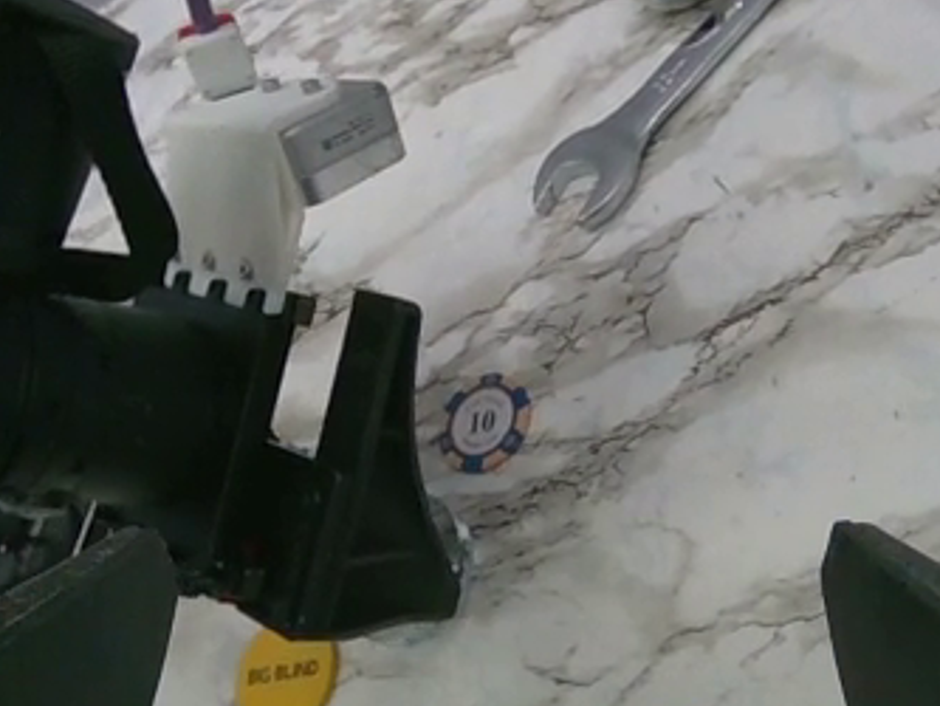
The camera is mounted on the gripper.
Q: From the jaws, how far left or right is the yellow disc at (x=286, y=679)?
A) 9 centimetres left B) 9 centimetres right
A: A
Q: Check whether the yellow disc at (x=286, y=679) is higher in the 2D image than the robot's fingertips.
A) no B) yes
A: A
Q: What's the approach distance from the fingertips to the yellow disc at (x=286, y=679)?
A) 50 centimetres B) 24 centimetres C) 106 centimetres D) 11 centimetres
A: D
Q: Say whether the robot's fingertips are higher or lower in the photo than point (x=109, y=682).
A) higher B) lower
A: A
